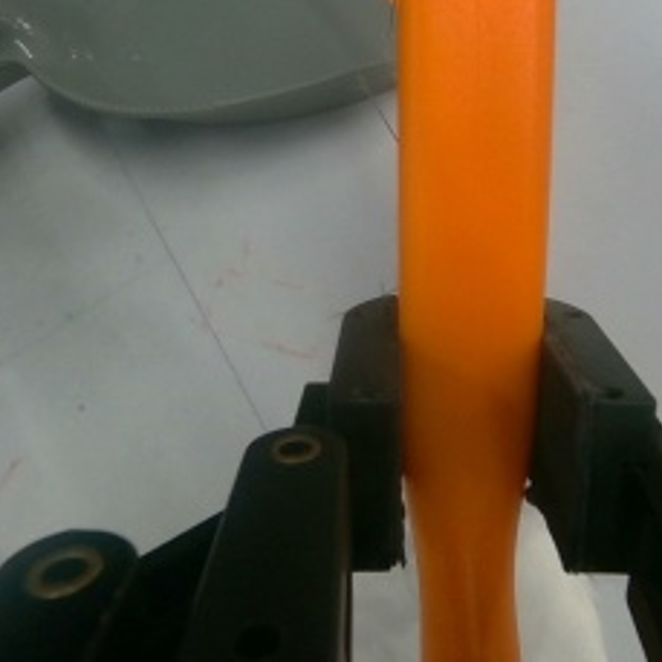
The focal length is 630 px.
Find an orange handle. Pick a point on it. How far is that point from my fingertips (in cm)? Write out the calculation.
Where the fingertips would meet: at (456, 351), depth ≈ 11.2 cm
Orange handle: at (472, 10), depth ≈ 8.0 cm
Ahead = object depth − fingertip depth = 8.0 − 11.2 = -3.2 cm
Right of the fingertips ≈ 0.0 cm
Down from the fingertips ≈ -4.6 cm
Total distance = √(ahead² + right² + down²) = √((-3.2)² + 0.0² + (-4.6)²) = 5.6 cm
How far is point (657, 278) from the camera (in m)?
0.198
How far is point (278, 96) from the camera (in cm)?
21.7
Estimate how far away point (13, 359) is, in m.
0.223
